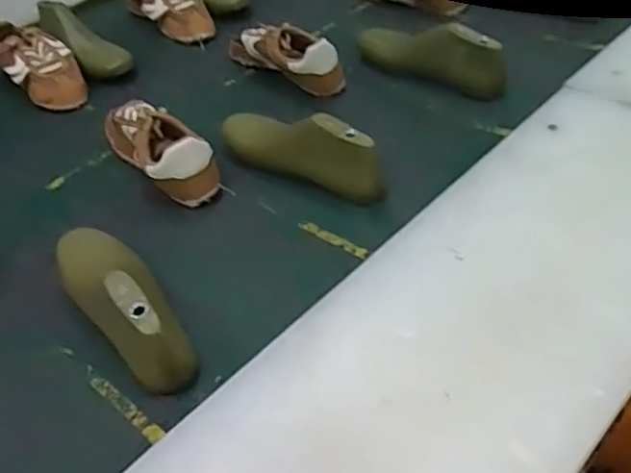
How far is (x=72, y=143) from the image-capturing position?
2.975 feet

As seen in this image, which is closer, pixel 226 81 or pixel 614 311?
pixel 614 311

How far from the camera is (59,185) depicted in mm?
829

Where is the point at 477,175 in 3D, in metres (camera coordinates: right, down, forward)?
(0.171, -0.064, 0.698)

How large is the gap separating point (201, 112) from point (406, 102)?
0.286m

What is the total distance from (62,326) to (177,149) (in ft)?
0.750

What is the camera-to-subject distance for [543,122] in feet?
2.499

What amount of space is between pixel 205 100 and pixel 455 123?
1.175ft

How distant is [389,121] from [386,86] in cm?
9.4

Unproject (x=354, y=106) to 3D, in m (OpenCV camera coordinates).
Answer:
(0.053, -0.178, 0.907)

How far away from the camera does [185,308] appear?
0.673 meters

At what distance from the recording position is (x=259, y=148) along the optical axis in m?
0.797

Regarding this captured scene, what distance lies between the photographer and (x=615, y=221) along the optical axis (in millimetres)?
636

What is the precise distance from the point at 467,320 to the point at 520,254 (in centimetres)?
9.5

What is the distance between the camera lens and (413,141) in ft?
2.744

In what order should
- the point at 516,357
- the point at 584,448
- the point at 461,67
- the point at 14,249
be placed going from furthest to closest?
the point at 461,67 > the point at 14,249 > the point at 516,357 > the point at 584,448

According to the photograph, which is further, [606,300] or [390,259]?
[390,259]

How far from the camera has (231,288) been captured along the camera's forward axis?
68.7 cm

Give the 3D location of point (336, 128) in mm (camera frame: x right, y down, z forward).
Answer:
(23, -118, 725)

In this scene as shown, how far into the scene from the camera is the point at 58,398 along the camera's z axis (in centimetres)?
59.7

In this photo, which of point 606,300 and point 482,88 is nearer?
point 606,300

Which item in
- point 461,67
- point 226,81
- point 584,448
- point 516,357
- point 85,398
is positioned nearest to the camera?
point 584,448

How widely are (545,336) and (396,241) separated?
0.537 feet
